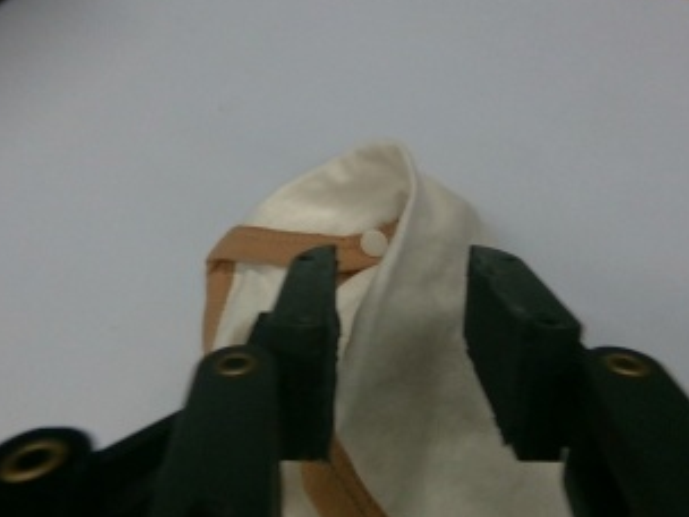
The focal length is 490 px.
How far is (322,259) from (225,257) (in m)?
0.073

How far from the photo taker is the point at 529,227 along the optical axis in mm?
162

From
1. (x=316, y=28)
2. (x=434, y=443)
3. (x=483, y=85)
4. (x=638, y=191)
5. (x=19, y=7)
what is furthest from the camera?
(x=19, y=7)

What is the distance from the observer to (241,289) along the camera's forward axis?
155mm

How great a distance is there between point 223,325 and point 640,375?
113 millimetres

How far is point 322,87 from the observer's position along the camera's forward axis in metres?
0.199

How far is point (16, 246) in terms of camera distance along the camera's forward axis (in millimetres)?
176

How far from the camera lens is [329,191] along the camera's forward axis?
16.5 centimetres

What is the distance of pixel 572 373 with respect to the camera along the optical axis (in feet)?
0.234

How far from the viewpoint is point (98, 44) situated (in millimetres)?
222

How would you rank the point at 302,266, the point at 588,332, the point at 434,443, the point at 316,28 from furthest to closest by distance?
1. the point at 316,28
2. the point at 588,332
3. the point at 434,443
4. the point at 302,266

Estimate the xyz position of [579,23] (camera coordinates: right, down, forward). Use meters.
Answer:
(0.100, -0.100, 0.205)

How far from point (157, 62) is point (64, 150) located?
0.055m

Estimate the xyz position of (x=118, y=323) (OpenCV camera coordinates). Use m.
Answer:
(-0.072, 0.021, 0.159)

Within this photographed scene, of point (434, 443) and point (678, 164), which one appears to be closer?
point (434, 443)

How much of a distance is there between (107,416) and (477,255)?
4.61 inches

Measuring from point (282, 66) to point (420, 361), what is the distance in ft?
0.466

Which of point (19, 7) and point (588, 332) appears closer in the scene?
point (588, 332)

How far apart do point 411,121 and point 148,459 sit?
0.508ft

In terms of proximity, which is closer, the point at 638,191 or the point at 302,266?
the point at 302,266

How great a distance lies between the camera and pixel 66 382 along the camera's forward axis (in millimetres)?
152

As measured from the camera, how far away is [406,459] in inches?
4.45

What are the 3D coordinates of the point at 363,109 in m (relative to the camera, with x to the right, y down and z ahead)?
(0.008, -0.058, 0.192)
